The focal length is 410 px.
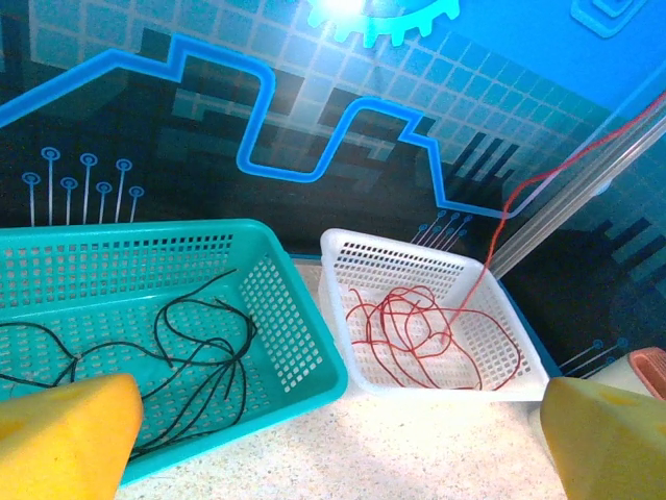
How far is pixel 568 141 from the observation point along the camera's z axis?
712 millimetres

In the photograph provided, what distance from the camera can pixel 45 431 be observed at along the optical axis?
0.066m

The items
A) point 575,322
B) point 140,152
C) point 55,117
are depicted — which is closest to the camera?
point 55,117

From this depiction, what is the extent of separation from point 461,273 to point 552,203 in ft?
0.909

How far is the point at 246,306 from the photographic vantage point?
0.564 metres

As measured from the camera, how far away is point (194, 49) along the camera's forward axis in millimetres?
413

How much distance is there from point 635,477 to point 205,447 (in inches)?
13.26

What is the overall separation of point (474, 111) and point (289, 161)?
11.20 inches

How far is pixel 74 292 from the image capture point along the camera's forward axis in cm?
45.6

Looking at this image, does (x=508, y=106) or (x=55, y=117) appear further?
(x=508, y=106)

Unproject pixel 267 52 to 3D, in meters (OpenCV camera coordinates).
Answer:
(-0.071, -0.215, 0.438)

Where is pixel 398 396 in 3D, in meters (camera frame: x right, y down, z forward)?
(0.075, 0.168, 0.463)

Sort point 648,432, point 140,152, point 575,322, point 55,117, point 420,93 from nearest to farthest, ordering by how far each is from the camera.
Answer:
point 648,432, point 55,117, point 140,152, point 420,93, point 575,322

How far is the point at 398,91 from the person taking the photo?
52.8 cm

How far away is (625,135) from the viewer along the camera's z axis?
72.6 centimetres

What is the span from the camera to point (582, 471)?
79 millimetres

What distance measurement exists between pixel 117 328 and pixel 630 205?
0.863m

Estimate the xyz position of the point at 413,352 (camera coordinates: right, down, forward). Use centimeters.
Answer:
(12.9, 16.5, 65.1)

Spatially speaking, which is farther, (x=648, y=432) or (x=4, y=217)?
(x=4, y=217)

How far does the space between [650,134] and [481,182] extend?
30.2cm

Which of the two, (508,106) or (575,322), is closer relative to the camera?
(508,106)

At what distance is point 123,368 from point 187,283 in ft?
0.442

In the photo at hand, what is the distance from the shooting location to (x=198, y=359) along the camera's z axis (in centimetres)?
49.1
